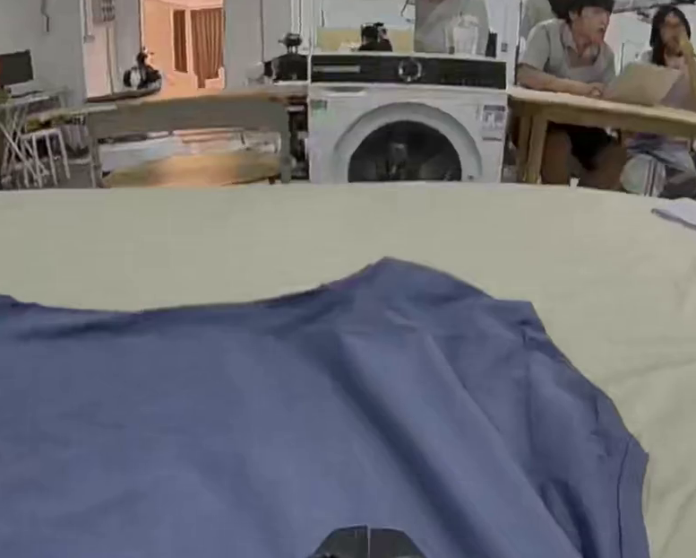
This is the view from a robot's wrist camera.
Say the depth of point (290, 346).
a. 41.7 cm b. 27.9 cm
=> a
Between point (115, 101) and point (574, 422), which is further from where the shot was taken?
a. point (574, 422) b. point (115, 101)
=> b
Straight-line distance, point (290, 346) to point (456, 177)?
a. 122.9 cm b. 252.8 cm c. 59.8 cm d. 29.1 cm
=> a
